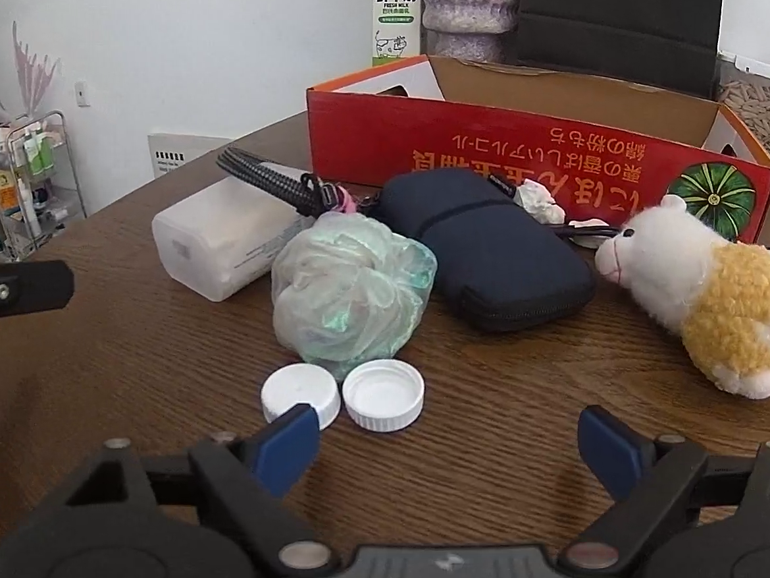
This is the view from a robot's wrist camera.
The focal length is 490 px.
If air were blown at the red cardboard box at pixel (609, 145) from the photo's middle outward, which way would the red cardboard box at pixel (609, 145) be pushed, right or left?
Right
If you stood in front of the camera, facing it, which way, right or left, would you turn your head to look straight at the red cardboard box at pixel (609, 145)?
Left
